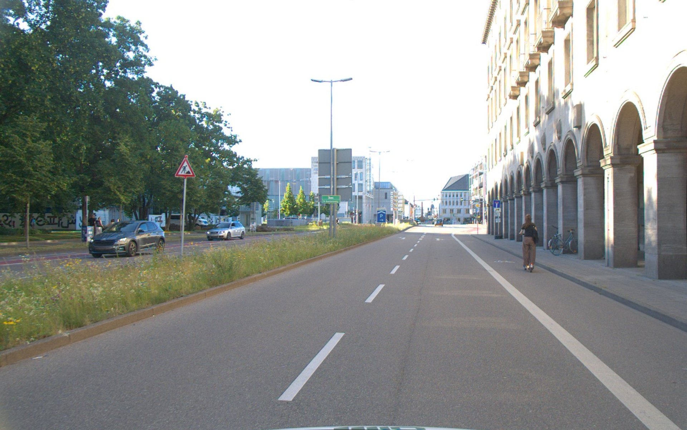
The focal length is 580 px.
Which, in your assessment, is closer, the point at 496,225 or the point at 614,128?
the point at 614,128

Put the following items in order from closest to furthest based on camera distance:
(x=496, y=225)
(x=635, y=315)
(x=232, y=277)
(x=635, y=315), (x=232, y=277), (x=496, y=225)

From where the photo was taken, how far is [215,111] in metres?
70.1

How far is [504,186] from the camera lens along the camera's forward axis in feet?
153

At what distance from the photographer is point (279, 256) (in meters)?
17.3

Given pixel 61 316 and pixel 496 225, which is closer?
pixel 61 316

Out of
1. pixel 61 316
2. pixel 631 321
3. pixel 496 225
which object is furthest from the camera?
pixel 496 225

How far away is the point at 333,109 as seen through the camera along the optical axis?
105ft

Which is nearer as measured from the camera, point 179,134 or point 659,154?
point 659,154

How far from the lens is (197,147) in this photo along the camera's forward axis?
71237 mm

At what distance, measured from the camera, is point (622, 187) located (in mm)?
17905

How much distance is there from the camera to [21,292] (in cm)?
836

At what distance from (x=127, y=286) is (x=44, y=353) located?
2.61 metres

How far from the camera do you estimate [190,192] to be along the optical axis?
49.8 m

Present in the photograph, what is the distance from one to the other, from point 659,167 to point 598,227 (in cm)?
743

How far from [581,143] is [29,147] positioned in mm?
27269

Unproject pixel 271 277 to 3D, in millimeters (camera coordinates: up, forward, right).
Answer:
(-1545, 14144, -1910)

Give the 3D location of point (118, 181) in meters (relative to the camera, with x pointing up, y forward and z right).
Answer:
(1.88, 38.64, -15.44)

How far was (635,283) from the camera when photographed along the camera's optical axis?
13.3 m

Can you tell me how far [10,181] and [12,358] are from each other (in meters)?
28.7

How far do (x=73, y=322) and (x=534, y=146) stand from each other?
28953 millimetres

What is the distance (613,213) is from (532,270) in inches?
119

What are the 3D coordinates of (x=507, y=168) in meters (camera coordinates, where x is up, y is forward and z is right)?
(3.15, 43.97, 12.08)
